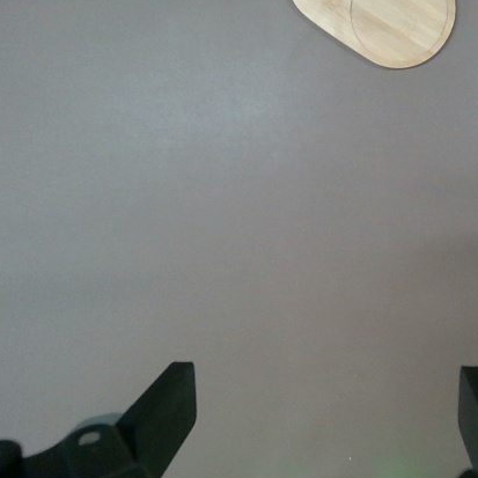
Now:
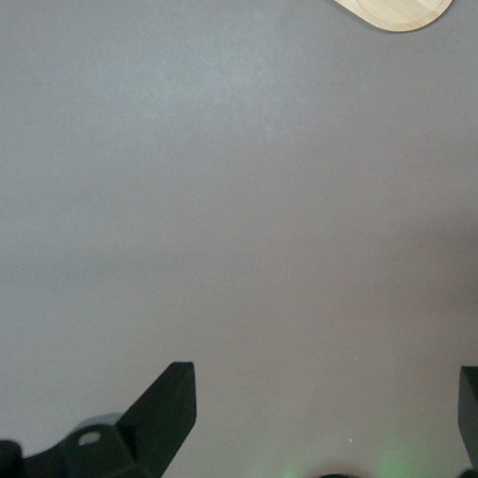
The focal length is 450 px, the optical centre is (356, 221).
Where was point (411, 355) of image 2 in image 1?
[409, 373]
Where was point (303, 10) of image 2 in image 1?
[310, 49]
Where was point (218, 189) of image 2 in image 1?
[227, 211]
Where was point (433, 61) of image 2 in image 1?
[429, 95]
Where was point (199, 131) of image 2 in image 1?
[211, 157]
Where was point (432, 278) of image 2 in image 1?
[429, 297]
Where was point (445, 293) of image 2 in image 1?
[441, 312]
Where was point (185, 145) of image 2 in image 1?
[197, 170]
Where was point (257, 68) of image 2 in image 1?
[266, 100]
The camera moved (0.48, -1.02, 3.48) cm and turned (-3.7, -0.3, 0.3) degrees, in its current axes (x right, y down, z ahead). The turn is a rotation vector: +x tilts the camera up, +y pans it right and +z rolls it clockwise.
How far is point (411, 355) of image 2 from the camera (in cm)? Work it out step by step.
In image 1: (409, 373)
Lens distortion: small
With the camera's turn undone = (409, 373) rotated by (3.7, 0.3, -0.3) degrees = (411, 341)
Disparity in y = 341 - 355 = -14 px
Pixels from centre = 341 - 221 = 120 px
Depth = (focal length * move down - pixels from centre * move ahead) / disparity = (450 * (-1.02) - 120 * 3.48) / (-14) = (-459 - 417.6) / (-14) = -876.6 / (-14) = 62.6 cm
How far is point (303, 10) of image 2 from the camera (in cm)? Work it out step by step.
In image 1: (310, 49)
Lens distortion: small
With the camera's turn undone = (310, 49) rotated by (3.7, 0.3, -0.3) degrees = (310, 15)
Disparity in x = 310 - 303 = 7 px, too small to triangulate
Depth: about 51.7 cm
